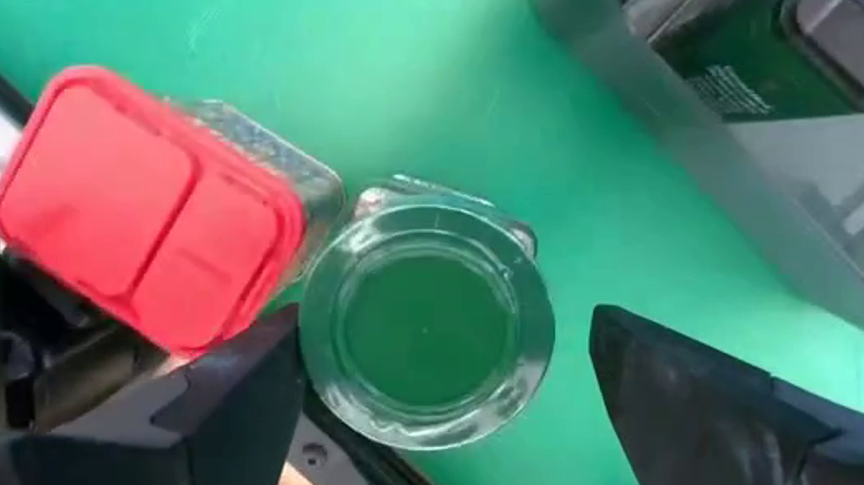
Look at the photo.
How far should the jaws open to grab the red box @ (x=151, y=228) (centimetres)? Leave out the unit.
6.7

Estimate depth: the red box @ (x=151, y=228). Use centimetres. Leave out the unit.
11.9

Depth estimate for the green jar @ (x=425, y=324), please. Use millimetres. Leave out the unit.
99

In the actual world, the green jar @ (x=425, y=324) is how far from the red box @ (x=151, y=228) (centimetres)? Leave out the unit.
6.5

